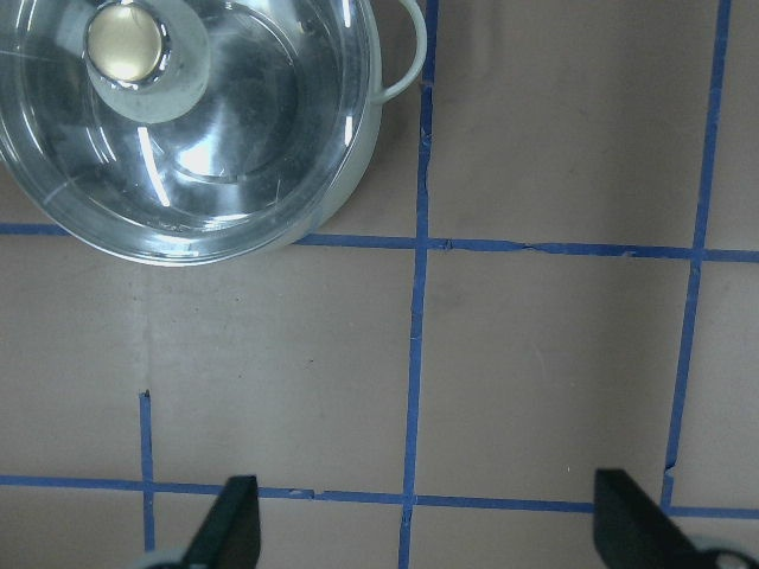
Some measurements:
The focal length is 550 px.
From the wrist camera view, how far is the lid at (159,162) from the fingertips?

Approximately 34.5 cm

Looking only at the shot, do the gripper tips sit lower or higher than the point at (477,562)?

Higher

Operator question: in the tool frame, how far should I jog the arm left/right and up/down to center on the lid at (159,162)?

18.0 cm to the left, then 12.0 cm up

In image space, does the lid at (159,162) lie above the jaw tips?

Yes

